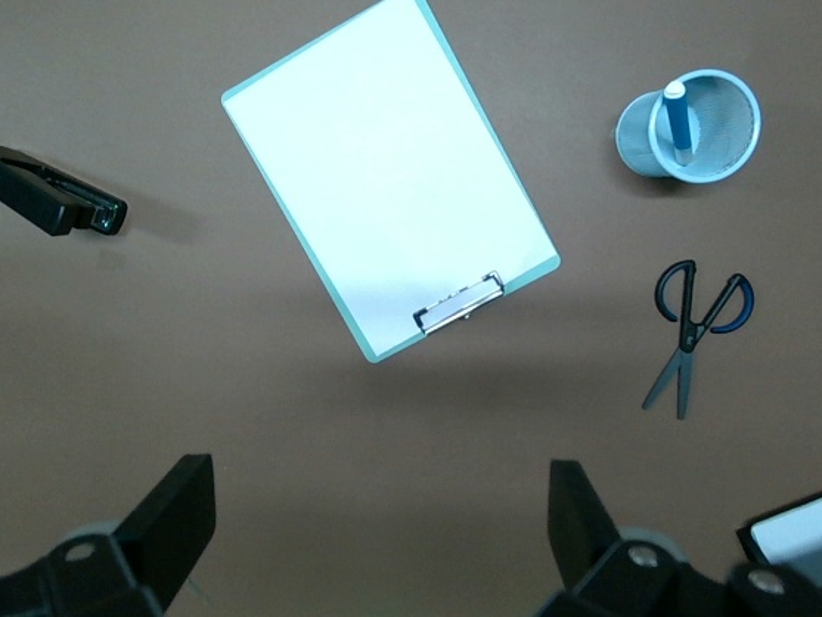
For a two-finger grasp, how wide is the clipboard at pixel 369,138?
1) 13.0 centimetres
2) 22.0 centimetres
2)

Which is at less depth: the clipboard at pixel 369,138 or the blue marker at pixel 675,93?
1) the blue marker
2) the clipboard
1)

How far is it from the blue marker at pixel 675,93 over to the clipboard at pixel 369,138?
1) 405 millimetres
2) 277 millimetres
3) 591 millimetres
2)

